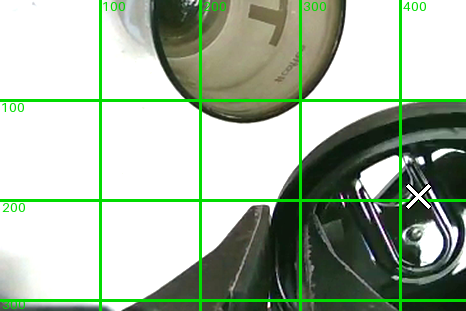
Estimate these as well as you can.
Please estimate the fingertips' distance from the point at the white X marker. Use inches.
1.6 inches

